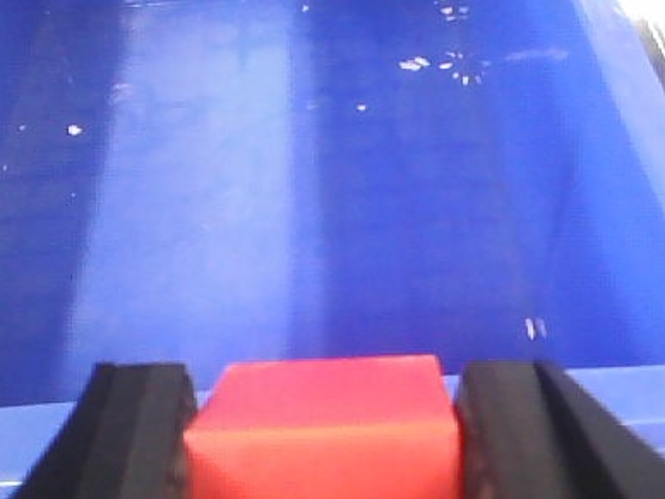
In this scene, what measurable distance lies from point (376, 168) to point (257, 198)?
0.07 metres

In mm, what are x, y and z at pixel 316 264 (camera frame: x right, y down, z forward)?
(-9, 8, 461)

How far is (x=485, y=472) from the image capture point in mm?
92

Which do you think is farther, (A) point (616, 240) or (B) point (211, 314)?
(B) point (211, 314)

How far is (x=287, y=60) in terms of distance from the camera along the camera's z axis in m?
0.58

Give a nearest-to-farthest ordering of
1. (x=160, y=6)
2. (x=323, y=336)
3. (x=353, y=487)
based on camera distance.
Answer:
(x=353, y=487) < (x=323, y=336) < (x=160, y=6)

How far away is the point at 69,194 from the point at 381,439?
17.40 inches

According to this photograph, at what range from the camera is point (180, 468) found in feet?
0.31

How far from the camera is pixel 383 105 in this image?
1.775ft

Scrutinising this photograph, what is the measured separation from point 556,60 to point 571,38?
0.03 meters

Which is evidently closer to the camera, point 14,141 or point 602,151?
point 602,151

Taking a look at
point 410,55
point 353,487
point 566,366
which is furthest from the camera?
point 410,55

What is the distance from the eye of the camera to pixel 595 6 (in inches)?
12.69

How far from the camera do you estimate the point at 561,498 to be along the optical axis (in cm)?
8.8

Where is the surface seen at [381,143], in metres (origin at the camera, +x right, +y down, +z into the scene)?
(0.030, -0.065, 0.519)

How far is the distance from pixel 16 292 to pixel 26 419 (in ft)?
0.85

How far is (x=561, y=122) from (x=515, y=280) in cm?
10.8

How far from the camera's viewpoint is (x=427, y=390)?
0.11 meters

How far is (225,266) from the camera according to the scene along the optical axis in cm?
46.5

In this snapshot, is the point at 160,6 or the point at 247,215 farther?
the point at 160,6

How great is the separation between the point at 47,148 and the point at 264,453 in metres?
0.48

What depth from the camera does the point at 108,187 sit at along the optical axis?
0.51m

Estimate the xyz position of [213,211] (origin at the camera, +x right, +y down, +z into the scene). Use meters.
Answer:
(-0.069, -0.022, 0.491)
